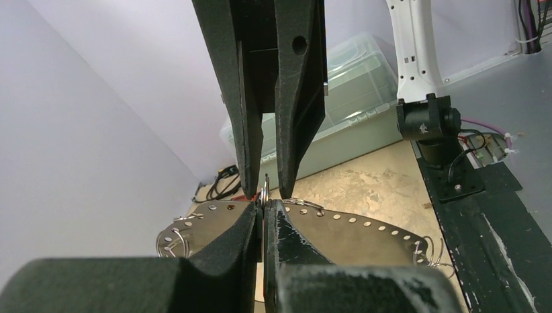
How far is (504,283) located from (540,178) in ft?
0.581

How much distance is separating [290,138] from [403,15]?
0.394 m

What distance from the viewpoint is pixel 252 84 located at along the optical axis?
0.174 meters

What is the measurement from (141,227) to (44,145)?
316mm

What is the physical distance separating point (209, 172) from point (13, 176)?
1.819ft

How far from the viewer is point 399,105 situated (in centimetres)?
46.7

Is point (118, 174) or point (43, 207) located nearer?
point (43, 207)

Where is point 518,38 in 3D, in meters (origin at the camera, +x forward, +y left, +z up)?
(0.631, -0.545, 0.265)

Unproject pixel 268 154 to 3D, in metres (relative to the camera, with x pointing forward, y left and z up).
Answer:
(0.700, 0.018, 0.006)

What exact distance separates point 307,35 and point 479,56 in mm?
734

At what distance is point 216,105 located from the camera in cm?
89.4

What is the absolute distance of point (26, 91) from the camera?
2.317 ft

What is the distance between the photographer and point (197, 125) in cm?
95.4

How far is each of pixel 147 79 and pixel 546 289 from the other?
3.182ft

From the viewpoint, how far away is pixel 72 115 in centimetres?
78.1

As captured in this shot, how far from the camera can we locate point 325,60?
179 millimetres

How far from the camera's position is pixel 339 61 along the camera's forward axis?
0.667m

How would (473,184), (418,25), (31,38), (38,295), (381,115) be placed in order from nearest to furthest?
(38,295) < (418,25) < (473,184) < (381,115) < (31,38)

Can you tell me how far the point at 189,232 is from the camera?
0.158 m

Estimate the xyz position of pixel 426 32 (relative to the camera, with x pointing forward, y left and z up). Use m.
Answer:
(0.427, -0.227, 0.187)

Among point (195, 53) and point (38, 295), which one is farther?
point (195, 53)

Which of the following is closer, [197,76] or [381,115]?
[381,115]

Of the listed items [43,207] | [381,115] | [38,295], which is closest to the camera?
[38,295]
